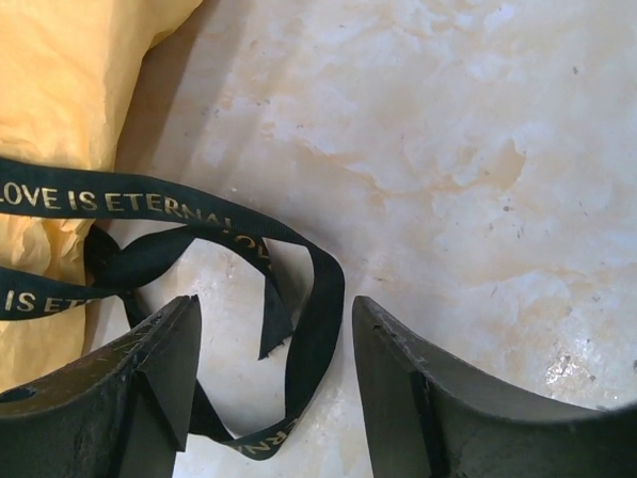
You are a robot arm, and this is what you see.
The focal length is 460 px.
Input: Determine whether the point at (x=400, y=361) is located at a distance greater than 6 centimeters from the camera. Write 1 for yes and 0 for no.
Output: 1
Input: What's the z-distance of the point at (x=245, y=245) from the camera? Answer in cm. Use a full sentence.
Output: The z-distance from the camera to the point at (x=245, y=245) is 21.1 centimeters.
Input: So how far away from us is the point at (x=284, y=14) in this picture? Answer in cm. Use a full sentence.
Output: The camera sees the point at (x=284, y=14) at a depth of 22.8 centimeters.
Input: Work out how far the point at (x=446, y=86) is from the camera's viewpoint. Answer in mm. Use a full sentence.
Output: From the lens, the point at (x=446, y=86) is about 204 millimeters away.
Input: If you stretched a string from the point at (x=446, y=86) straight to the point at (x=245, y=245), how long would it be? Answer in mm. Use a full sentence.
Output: The vector from the point at (x=446, y=86) to the point at (x=245, y=245) has a length of 113 millimeters.
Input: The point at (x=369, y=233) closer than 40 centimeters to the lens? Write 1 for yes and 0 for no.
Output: 1
